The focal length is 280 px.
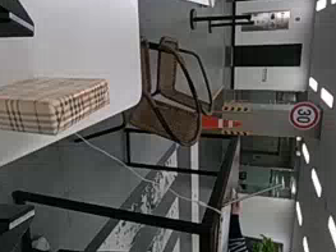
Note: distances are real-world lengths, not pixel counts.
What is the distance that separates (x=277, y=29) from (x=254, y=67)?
1391mm

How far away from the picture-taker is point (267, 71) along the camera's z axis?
9687mm

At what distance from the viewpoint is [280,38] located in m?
9.246

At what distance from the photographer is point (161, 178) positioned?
339.5 centimetres

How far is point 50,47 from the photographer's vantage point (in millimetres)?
368

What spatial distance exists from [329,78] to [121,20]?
7.367 metres

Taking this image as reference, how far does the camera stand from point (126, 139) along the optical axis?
2369 mm

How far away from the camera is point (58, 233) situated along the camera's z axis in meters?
1.662

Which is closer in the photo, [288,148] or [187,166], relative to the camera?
[187,166]

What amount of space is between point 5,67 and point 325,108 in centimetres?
775.9

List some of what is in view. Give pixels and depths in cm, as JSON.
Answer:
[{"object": "orange cone", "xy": [217, 123], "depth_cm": 478.0}]

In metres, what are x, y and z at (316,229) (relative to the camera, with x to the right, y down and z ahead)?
(3.599, 2.518, 6.874)

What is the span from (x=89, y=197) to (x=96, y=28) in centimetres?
164.2

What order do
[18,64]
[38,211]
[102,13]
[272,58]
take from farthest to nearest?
[272,58], [38,211], [102,13], [18,64]

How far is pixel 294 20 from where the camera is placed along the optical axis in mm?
8947

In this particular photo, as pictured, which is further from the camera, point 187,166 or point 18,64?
point 187,166

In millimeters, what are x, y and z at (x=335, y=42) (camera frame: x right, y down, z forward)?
(3768, -1879, 6272)

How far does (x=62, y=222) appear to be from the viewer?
1690mm
